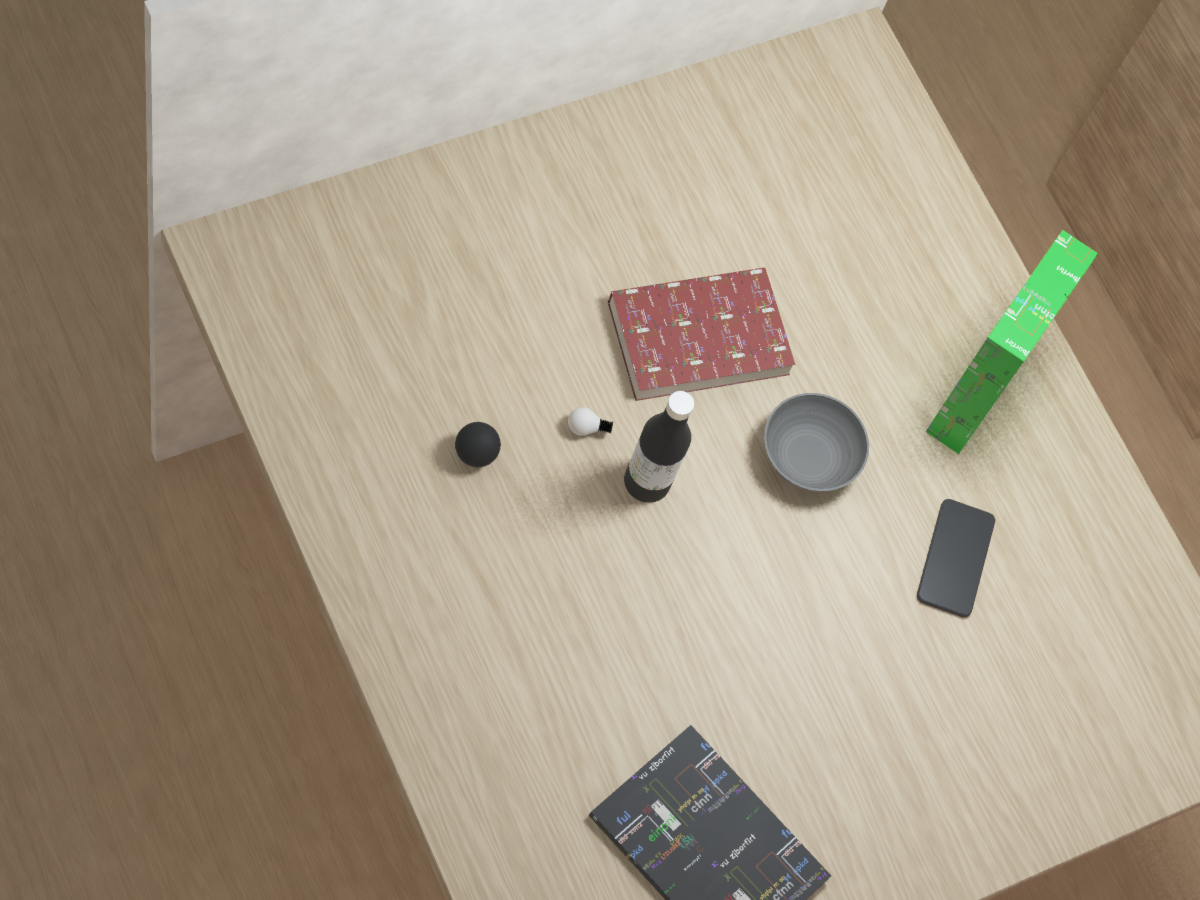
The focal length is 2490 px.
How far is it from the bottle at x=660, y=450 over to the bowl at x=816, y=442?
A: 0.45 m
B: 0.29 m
B
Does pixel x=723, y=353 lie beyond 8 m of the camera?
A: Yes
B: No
B
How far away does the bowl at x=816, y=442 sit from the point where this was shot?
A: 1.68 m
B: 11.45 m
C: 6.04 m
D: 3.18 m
D
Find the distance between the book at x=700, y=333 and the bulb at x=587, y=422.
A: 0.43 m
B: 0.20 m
B
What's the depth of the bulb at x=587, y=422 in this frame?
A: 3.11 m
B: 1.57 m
A
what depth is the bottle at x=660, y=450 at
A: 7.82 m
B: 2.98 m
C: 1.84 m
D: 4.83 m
B
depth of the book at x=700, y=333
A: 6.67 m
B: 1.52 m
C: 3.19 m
C
